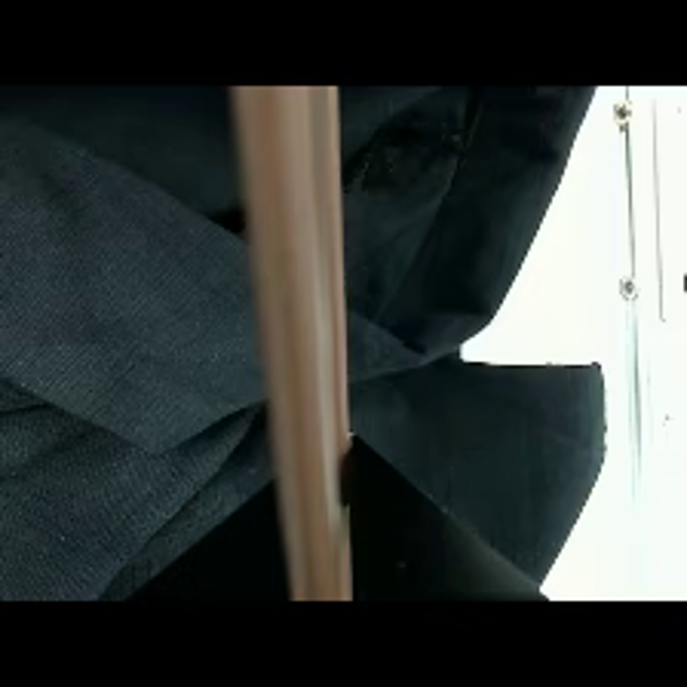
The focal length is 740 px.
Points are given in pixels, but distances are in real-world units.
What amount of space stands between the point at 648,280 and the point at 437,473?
13.9cm

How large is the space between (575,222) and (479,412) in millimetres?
102

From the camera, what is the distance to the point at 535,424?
0.234 meters

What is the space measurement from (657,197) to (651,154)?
17mm

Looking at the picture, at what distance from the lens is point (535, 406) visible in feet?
0.766

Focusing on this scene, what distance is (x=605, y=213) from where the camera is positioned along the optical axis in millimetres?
293

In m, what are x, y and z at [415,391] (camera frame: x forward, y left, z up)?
(0.229, -0.030, -0.011)

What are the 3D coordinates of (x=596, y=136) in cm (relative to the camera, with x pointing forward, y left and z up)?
(28.8, -10.8, 8.6)

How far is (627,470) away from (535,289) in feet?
0.291

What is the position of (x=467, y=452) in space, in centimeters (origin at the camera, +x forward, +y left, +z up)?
(23.2, -4.6, -3.1)

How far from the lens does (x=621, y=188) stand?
29.4cm

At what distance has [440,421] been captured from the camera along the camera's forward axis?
0.754 ft

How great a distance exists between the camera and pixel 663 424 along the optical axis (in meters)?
0.311

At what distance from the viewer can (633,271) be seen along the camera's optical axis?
299 mm

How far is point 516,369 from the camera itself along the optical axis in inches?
9.21

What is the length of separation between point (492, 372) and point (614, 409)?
0.316ft

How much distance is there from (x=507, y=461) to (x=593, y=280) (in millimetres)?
100

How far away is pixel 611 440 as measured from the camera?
11.88 inches
